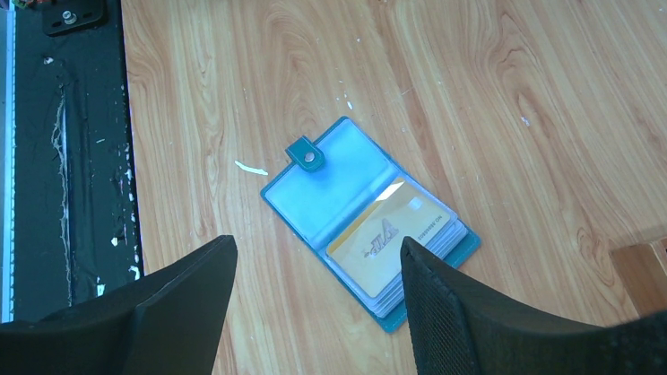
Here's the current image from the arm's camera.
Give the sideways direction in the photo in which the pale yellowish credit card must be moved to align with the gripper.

left

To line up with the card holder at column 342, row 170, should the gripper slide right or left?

right

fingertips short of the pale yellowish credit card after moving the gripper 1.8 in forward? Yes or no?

yes

